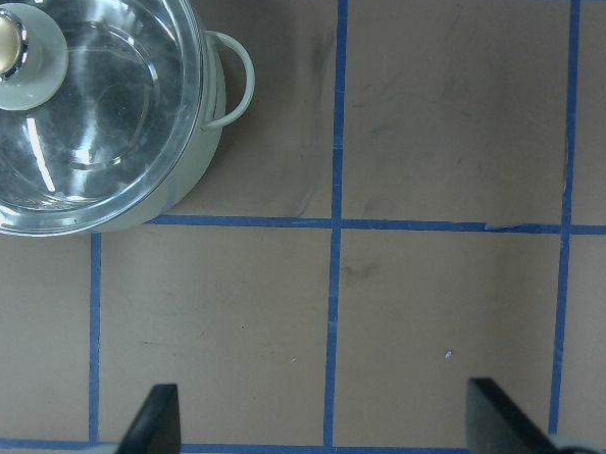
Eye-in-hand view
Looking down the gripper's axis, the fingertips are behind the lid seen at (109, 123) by 0.227 metres.
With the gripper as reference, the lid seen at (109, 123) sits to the left.
